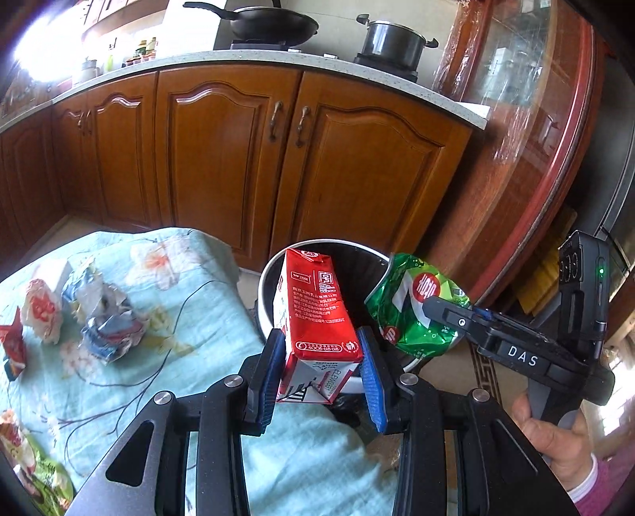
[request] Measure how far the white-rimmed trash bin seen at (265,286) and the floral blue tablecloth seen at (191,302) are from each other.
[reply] The distance from the white-rimmed trash bin seen at (265,286) to the floral blue tablecloth seen at (191,302) is 3.6 inches.
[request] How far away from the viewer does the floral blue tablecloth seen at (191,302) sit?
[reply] From where the picture was taken, the floral blue tablecloth seen at (191,302) is about 10.2 inches away.
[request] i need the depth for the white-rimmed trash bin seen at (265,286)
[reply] Looking through the camera, the white-rimmed trash bin seen at (265,286) is about 10.8 inches away.
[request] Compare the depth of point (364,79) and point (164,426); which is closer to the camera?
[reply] Measured from the camera, the closer of point (364,79) and point (164,426) is point (164,426).
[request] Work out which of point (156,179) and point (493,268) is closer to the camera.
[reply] Point (156,179) and point (493,268) differ in depth, and the closer of them is point (493,268).
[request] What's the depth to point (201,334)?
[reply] The distance from the camera to point (201,334) is 9.3 inches.
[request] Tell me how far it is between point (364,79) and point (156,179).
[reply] A string stretched from point (364,79) to point (156,179) would measure 31.8 inches.
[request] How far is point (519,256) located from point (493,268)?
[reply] Straight-line distance, point (519,256) to point (493,268): 3.3 inches.
